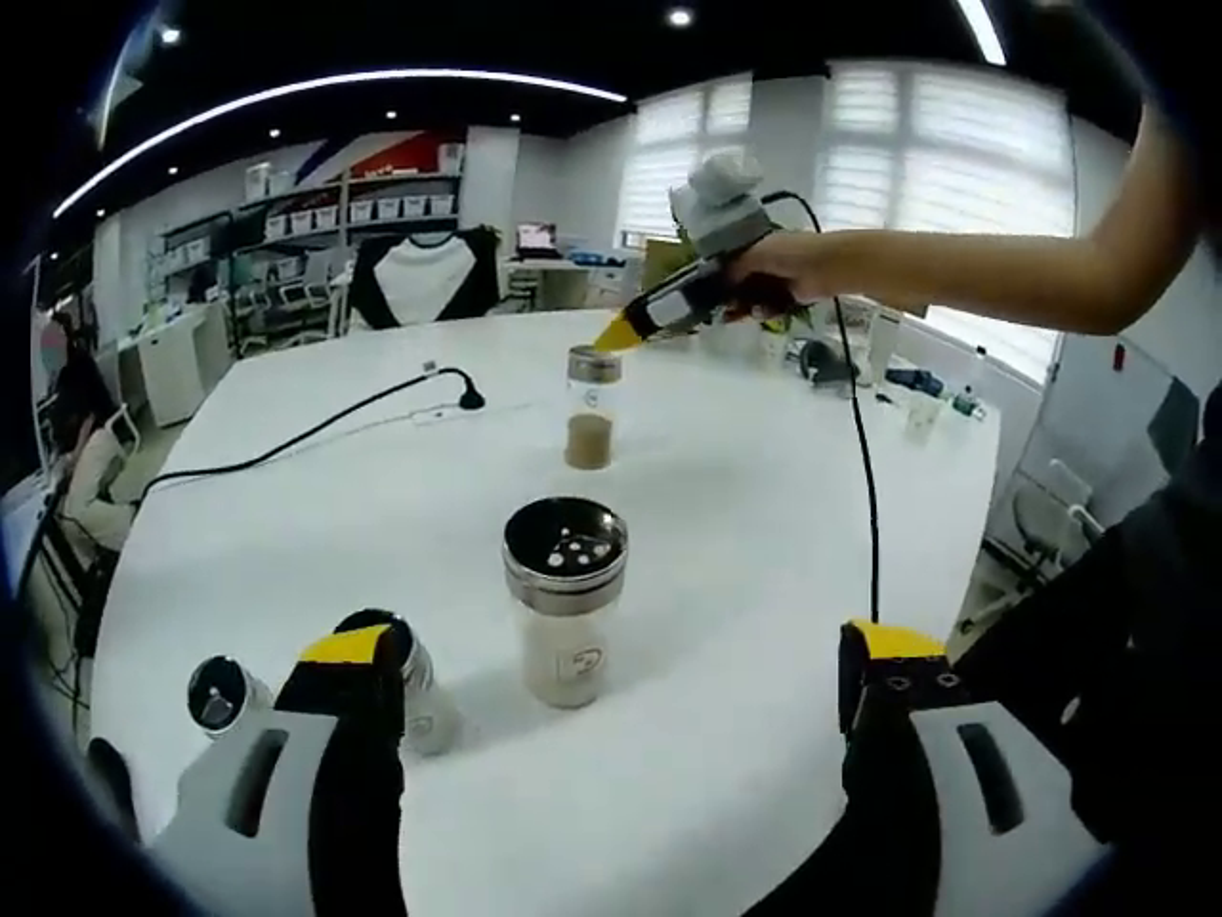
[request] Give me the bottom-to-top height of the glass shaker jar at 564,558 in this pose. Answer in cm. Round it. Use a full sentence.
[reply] In this pose, the height of the glass shaker jar at 564,558 is 12 cm.
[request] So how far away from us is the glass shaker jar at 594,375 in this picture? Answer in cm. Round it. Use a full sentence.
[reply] The glass shaker jar at 594,375 lies at roughly 39 cm from the camera.
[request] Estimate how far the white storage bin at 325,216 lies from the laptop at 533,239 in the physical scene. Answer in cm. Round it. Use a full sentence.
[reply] The laptop at 533,239 and the white storage bin at 325,216 sit about 276 cm from each other.
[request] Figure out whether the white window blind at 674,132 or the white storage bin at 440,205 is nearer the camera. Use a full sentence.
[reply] Looking at the white storage bin at 440,205 and the white window blind at 674,132, the camera sits closer to the white window blind.
